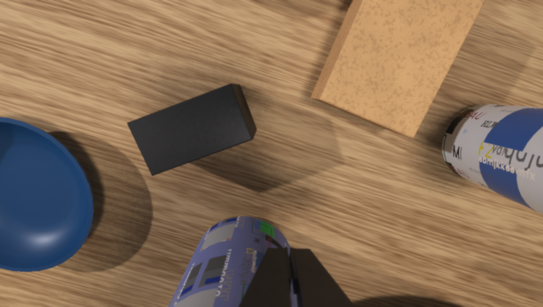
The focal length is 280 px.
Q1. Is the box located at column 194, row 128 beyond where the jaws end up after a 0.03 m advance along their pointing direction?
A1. yes

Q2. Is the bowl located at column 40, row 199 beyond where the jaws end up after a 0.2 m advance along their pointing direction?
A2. no

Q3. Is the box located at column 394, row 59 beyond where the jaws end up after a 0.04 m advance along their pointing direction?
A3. yes

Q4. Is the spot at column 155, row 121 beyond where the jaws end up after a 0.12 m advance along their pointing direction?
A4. no

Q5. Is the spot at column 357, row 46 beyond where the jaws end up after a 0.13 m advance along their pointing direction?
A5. no

